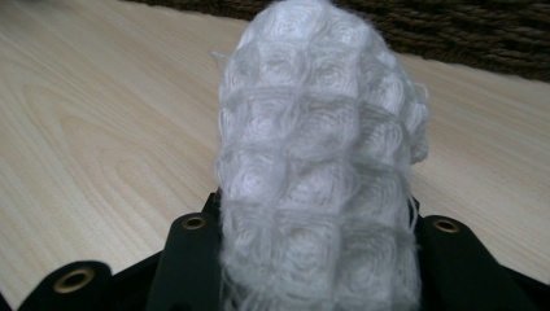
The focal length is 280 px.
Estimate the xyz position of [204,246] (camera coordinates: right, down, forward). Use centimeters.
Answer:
(-1.6, 2.1, 6.5)

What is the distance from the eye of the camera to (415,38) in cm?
15.8

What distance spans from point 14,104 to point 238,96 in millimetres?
181

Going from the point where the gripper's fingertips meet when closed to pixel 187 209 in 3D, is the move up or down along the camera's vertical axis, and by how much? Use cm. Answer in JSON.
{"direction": "down", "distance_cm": 1.9}

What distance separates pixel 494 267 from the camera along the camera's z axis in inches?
2.30

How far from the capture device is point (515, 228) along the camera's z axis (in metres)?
0.121

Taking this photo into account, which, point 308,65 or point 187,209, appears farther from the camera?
point 187,209

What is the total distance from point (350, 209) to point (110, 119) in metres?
0.153

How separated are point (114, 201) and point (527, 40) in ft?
0.721

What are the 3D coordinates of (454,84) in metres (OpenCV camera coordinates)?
(0.101, -0.040, 0.157)

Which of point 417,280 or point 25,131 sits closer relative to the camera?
point 417,280

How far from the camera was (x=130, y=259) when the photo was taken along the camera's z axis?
12.5 cm

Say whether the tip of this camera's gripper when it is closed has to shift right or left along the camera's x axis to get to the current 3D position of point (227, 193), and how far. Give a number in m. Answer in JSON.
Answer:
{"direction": "left", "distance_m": 0.020}

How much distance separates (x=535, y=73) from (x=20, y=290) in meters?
0.273

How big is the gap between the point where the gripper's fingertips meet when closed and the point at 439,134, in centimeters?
8.4

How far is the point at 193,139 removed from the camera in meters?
0.152

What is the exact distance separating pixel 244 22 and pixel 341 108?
0.512ft

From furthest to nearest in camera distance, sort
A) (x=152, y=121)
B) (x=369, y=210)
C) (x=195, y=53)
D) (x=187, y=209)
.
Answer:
1. (x=195, y=53)
2. (x=152, y=121)
3. (x=187, y=209)
4. (x=369, y=210)

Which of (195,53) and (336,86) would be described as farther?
(195,53)

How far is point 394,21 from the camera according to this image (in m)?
0.154

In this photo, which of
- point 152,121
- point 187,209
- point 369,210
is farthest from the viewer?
point 152,121

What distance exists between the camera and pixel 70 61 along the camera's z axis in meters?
0.186

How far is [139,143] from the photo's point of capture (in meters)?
0.153

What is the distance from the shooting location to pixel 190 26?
0.637ft

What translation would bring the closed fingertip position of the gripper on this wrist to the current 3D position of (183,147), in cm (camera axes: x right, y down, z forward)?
(-5.7, -1.1, 3.8)

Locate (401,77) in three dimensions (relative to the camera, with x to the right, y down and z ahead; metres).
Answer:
(0.032, -0.020, 0.071)

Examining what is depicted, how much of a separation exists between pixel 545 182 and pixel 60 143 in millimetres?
247
